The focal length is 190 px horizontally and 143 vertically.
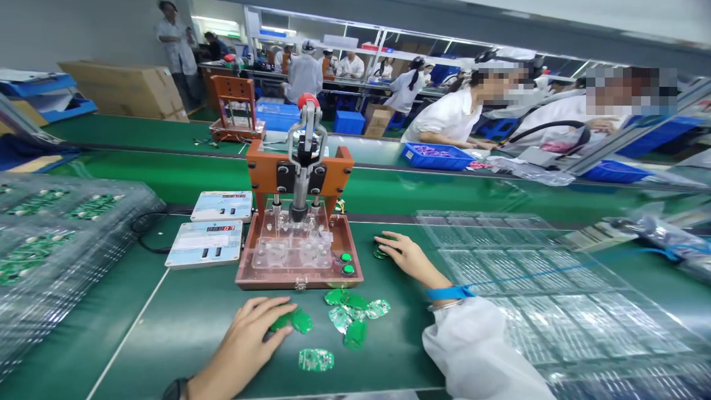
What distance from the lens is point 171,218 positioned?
1.168 feet

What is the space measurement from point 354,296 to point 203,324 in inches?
9.43

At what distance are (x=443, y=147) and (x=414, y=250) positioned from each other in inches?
32.40

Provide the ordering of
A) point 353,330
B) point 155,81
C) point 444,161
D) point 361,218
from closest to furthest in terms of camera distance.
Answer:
point 353,330
point 361,218
point 444,161
point 155,81

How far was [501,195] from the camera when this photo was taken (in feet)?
4.468

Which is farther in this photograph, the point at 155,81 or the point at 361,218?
the point at 155,81

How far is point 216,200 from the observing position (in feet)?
1.321

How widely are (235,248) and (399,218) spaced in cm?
42.6

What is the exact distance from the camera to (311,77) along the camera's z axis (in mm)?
2628

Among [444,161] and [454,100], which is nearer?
[444,161]

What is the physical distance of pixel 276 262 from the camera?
0.904 feet

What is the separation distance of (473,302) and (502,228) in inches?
15.97

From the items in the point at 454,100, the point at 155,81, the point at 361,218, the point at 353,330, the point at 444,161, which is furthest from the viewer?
the point at 155,81

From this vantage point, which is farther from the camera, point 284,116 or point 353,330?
point 284,116

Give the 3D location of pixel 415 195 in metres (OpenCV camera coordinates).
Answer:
(0.484, -0.048, 1.807)

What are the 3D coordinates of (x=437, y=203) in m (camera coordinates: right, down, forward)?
(0.674, 0.045, 1.862)

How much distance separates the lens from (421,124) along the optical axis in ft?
3.936

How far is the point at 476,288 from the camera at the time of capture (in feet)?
1.444

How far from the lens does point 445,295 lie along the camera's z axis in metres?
0.334

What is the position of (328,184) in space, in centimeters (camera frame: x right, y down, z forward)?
(-3.7, -2.7, 25.0)

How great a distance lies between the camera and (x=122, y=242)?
0.277 meters

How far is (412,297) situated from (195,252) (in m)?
0.421

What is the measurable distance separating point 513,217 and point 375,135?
3.166m
